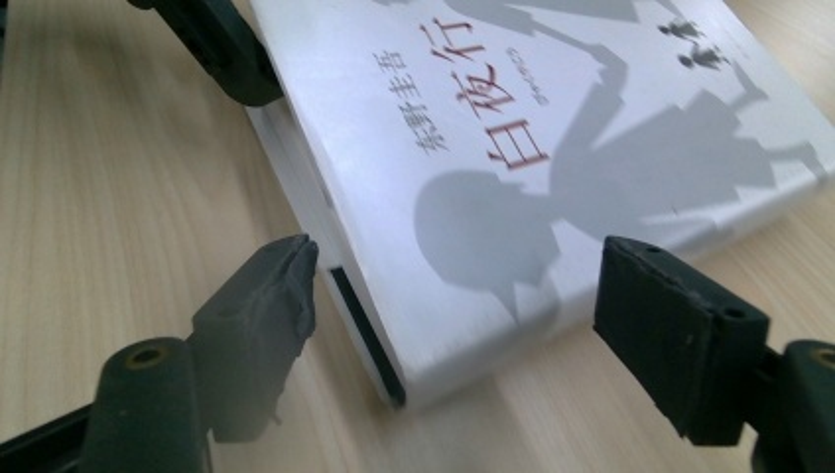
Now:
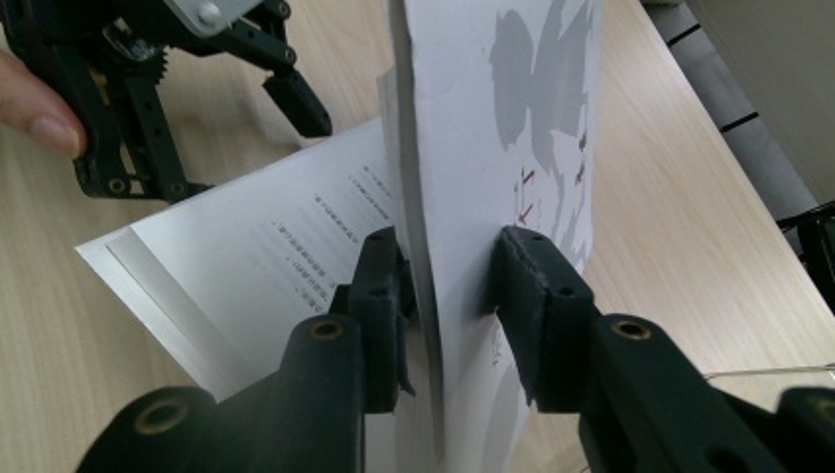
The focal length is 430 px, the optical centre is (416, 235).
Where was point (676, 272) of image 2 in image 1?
out of view
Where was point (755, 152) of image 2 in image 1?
out of view
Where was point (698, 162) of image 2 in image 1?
out of view
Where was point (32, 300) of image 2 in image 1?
[132, 224]
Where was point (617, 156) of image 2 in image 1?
[795, 72]
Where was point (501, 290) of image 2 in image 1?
moved
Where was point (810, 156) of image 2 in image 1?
out of view
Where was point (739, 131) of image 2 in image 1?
out of view
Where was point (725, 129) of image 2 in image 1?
out of view
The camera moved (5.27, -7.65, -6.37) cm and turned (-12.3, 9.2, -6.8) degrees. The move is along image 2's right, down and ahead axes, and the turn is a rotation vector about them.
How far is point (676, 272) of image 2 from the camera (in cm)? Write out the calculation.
Match in image 1: out of view, so can't triangulate
Depth ~ 33.4 cm
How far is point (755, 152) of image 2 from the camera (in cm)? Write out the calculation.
Match in image 1: out of view, so can't triangulate
Depth ~ 142.9 cm
